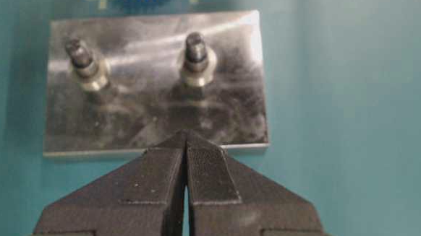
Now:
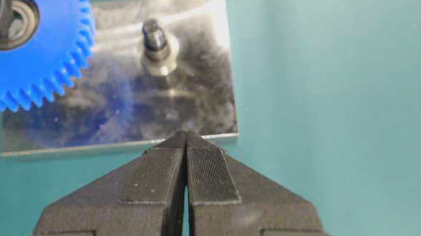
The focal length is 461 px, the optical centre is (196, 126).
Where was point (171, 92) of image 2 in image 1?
[206, 103]
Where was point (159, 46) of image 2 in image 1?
[199, 58]
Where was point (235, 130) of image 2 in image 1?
[266, 140]
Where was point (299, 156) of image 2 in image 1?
[325, 169]
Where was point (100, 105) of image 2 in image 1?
[139, 112]
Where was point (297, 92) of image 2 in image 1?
[325, 108]
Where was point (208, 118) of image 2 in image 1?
[240, 129]
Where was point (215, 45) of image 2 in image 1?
[248, 60]
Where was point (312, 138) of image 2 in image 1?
[338, 152]
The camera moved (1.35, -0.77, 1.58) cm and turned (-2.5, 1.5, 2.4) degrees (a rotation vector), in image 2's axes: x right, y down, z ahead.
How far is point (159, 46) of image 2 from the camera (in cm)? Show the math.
In image 1: (199, 58)
Lens distortion: small
Corrected for the turn = (199, 58) rotated by (2.5, -1.5, -2.4) degrees = (184, 37)
Parallax in x = 184 - 159 = 25 px
Pixels from centre = 184 - 196 = -12 px
Depth = (focal length · move right - pixels from centre · move ahead) / parallax = (461 · 1.35 - (-12) · 1.58) / 25 = (622.35 - (-18.96)) / 25 = 641.31 / 25 = 25.7 cm
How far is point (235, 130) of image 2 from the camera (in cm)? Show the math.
In image 1: (266, 140)
Lens distortion: small
Corrected for the turn = (266, 140) rotated by (2.5, -1.5, -2.4) degrees = (254, 117)
Parallax in x = 254 - 235 = 19 px
Pixels from centre = 254 - 196 = 58 px
Depth = (focal length · move right - pixels from centre · move ahead) / parallax = (461 · 1.35 - 58 · 1.58) / 19 = (622.35 - 91.64) / 19 = 530.71 / 19 = 27.9 cm
